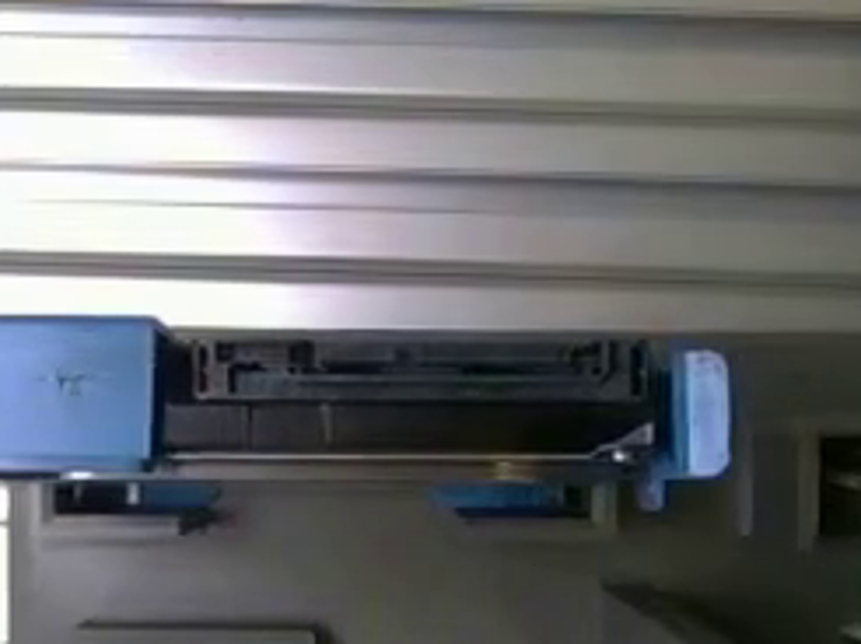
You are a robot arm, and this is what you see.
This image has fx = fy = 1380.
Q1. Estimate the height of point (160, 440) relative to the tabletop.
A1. 0.158 metres

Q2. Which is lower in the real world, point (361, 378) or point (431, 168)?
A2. point (431, 168)

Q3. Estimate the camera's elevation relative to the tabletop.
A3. 0.339 metres

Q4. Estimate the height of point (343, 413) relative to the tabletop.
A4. 0.156 metres

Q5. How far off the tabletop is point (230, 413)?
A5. 0.156 metres

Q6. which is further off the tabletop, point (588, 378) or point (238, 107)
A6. point (588, 378)

